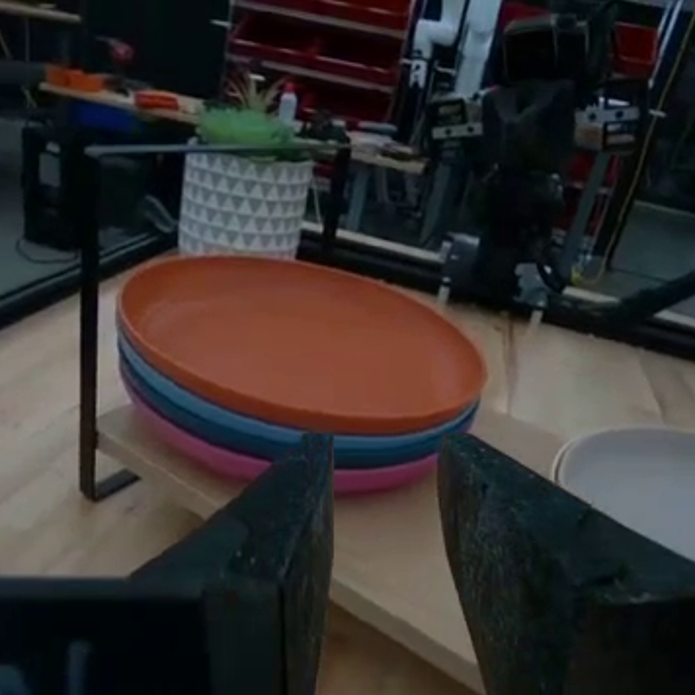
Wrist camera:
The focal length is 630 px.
I need to move sideways to line up with the blue plate at pixel (248, 436), and the move is 4.8 cm to the left.
Moving straight along its axis, the tool tip reaches the level of the blue plate at pixel (248, 436) after 14.1 cm.
